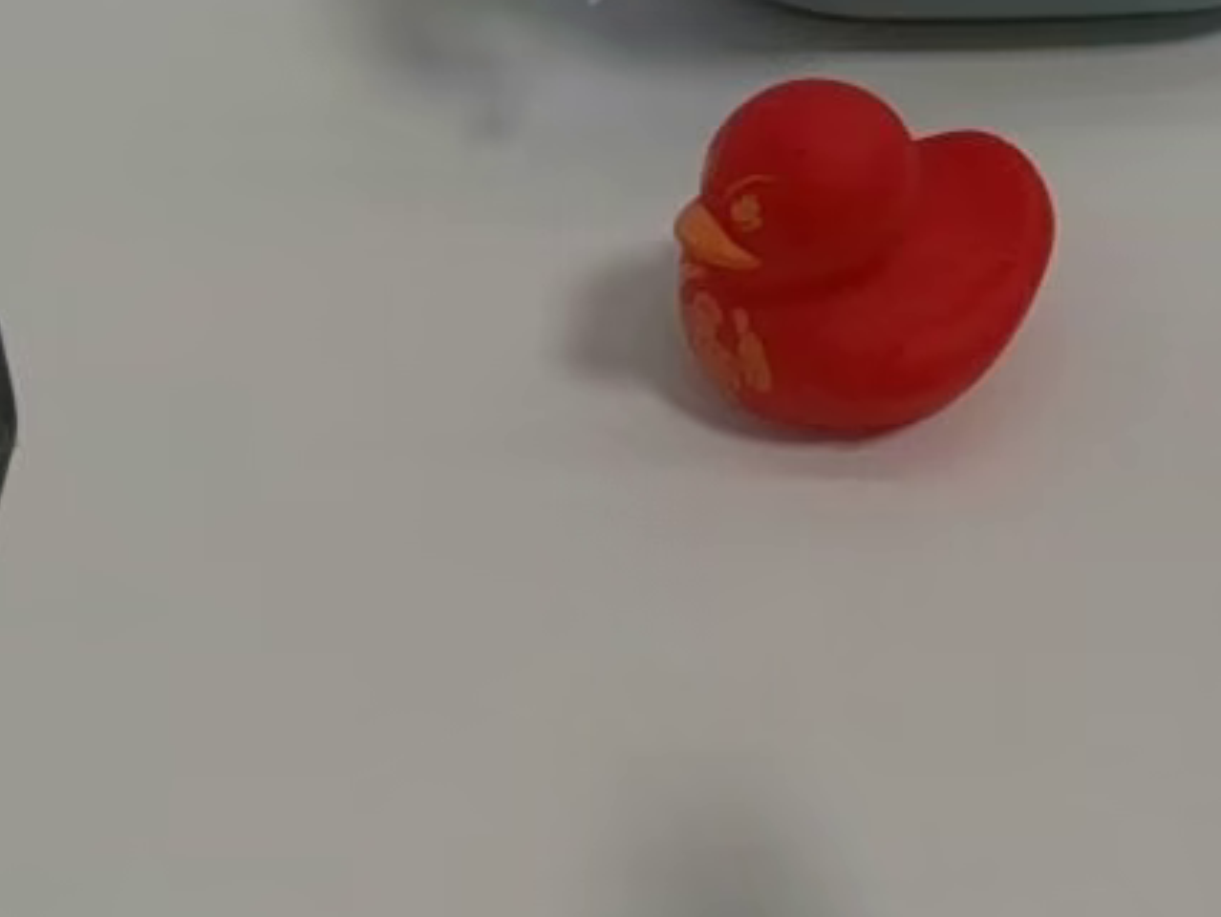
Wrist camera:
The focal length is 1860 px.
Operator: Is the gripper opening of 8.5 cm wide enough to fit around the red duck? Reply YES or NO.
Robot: YES.
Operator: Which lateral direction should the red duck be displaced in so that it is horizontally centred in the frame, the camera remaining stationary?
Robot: Left.
